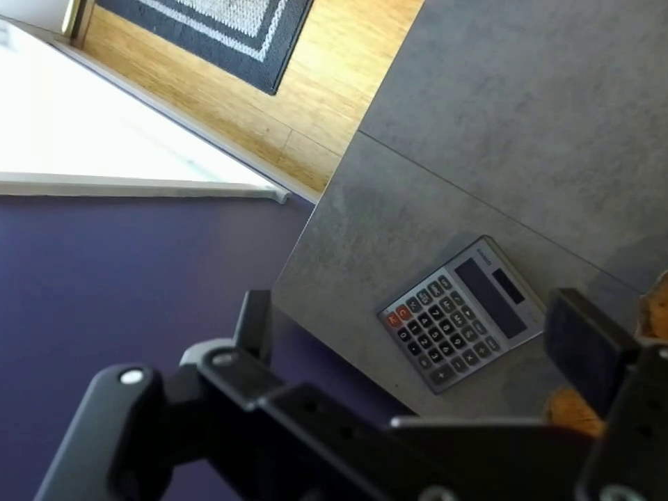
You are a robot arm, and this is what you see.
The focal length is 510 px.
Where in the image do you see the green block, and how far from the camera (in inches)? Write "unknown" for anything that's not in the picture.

unknown

Please determine how far apart the calculator at (462, 314) and pixel (486, 89) are. Measure in inches. Just the number. Write "unknown" for anything that's not in the picture.

8.5

If I'm looking through this camera, how far away is pixel (560, 143)? Measure in inches. Just the number.

18.4

